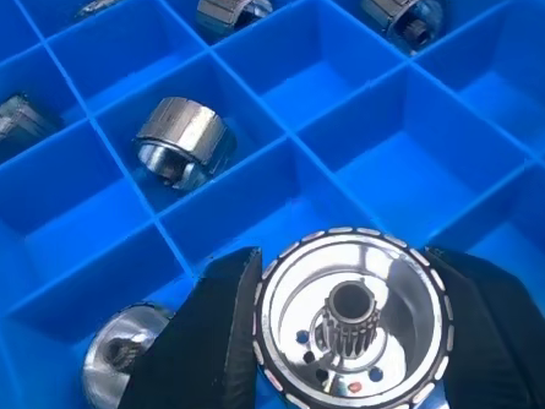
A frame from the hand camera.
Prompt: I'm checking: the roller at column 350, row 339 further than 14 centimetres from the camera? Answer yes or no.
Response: no

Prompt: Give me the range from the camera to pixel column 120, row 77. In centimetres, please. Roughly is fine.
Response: Its depth is about 23 centimetres.

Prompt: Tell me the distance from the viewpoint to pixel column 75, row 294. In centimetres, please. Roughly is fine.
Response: Estimated at 15 centimetres.

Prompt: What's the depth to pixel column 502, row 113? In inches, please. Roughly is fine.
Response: 7 inches from the camera.

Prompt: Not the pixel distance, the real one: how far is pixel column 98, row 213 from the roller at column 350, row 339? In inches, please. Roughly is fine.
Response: approx 6 inches

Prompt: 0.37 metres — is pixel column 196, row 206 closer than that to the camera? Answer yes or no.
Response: yes

